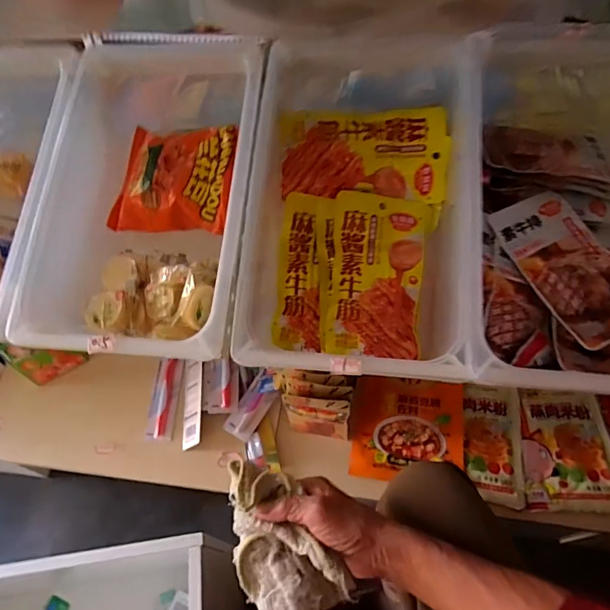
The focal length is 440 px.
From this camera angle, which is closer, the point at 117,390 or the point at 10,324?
the point at 10,324

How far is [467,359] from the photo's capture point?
0.33m

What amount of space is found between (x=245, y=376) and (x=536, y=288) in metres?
0.40

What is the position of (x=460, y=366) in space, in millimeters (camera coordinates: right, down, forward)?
(119, 47, 334)

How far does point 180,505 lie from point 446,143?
0.76m

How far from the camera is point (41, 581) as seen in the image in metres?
0.75

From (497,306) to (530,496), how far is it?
0.30 m

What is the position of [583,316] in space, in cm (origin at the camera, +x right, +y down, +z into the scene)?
(24.6, 1.0, 38.6)

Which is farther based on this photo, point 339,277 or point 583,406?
point 583,406

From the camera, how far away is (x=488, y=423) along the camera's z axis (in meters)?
0.59

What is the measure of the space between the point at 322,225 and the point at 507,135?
0.717 feet

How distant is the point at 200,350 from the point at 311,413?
0.678 feet

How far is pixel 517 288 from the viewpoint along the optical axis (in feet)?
1.32

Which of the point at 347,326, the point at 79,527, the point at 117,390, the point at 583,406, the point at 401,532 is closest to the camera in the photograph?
the point at 401,532

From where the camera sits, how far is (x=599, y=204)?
43.9cm

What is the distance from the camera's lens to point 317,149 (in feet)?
1.48

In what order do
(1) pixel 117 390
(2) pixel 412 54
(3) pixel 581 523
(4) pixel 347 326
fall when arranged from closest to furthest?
(4) pixel 347 326, (3) pixel 581 523, (1) pixel 117 390, (2) pixel 412 54

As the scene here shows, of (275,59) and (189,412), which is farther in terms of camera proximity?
(189,412)

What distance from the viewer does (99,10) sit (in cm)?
23.5

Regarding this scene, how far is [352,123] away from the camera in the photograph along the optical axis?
456 millimetres

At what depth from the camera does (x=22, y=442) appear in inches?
25.19

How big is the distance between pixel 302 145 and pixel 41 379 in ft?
1.72

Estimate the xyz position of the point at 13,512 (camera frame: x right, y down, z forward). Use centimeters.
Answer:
(-58.3, 41.4, 87.2)
